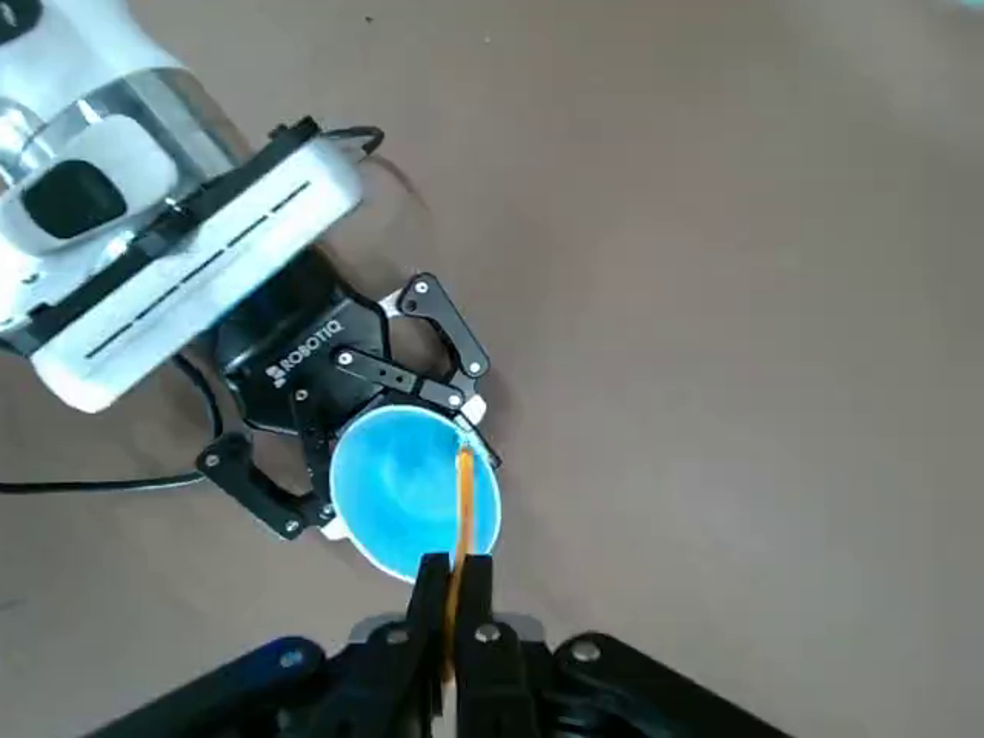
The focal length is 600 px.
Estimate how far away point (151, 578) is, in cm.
33.9
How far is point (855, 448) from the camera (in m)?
0.358
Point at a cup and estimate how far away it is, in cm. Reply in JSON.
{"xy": [394, 460], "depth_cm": 31.8}
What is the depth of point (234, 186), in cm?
18.1
